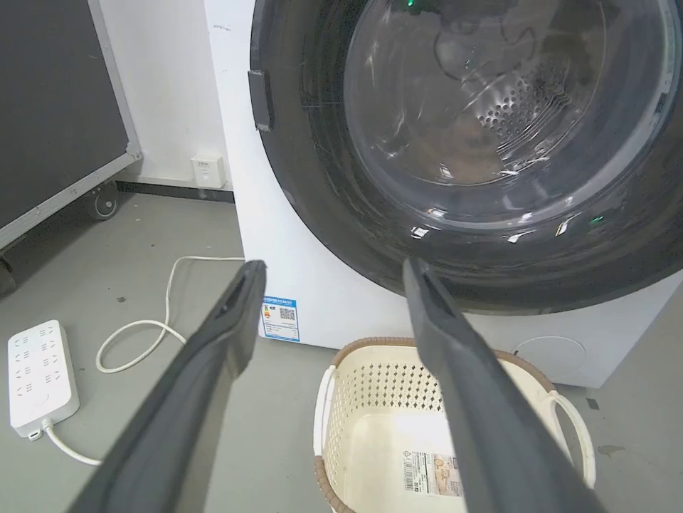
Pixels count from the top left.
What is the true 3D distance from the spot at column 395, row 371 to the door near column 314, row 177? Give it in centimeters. ~32.3 cm
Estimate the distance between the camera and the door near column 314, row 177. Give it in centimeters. ~41.6 cm
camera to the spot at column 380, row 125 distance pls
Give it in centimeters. ~42.3 cm
